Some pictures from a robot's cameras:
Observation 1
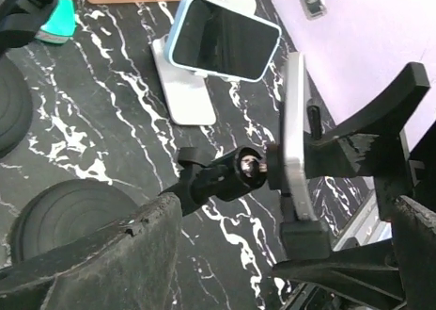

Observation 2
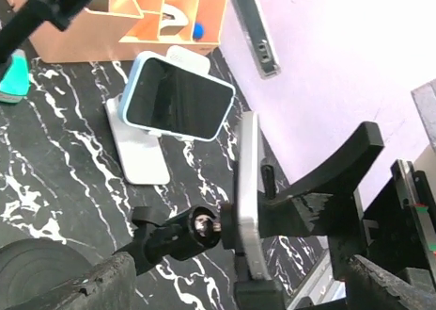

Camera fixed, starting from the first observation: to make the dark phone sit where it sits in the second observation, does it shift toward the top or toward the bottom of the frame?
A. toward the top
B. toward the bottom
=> B. toward the bottom
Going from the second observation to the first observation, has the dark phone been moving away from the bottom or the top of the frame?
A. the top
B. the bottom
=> B. the bottom
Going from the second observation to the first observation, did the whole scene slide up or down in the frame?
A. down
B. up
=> B. up
